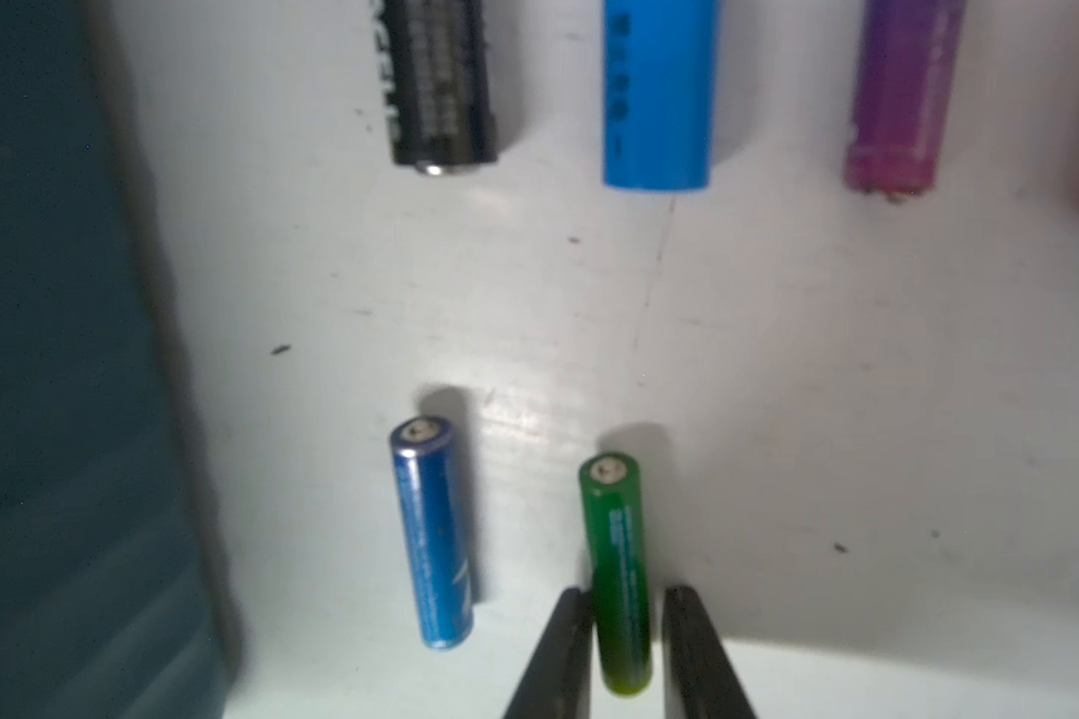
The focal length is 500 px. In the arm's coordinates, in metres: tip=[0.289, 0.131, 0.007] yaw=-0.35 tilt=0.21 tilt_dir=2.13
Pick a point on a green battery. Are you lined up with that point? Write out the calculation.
Green battery: pixel (615, 544)
Where the gripper would land: (617, 618)
Error right in the picture: about 0.001 m
Error up in the picture: about 0.022 m
Picture right, in the arm's axes = (cos(yaw), sin(yaw)) = (cos(-0.35), sin(-0.35)) = (0.939, -0.343)
Picture up, in the arm's axes = (-sin(yaw), cos(yaw)) = (0.343, 0.939)
Move = error right * picture right + error up * picture up = 0.001 * (0.939, -0.343) + 0.022 * (0.343, 0.939) = (0.008, 0.020) m
Target = tip + move = (0.289, 0.131) + (0.008, 0.020) = (0.297, 0.151) m
Distance to move = sqrt(0.008^2 + 0.020^2) = 0.022 m
Lined up (within 0.02 m)? 0.022 >= 0.02, so no
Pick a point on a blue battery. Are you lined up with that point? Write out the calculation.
Blue battery: pixel (432, 530)
Where the gripper would land: (617, 618)
Error right in the picture: about -0.032 m
Error up in the picture: about 0.019 m
Picture right, in the arm's axes = (cos(yaw), sin(yaw)) = (cos(-0.35), sin(-0.35)) = (0.939, -0.343)
Picture up, in the arm's axes = (-sin(yaw), cos(yaw)) = (0.343, 0.939)
Move = error right * picture right + error up * picture up = -0.032 * (0.939, -0.343) + 0.019 * (0.343, 0.939) = (-0.024, 0.029) m
Target = tip + move = (0.289, 0.131) + (-0.024, 0.029) = (0.265, 0.160) m
Distance to move = sqrt((-0.024)^2 + 0.029^2) = 0.038 m
Lined up (within 0.02 m)? 0.038 >= 0.02, so no
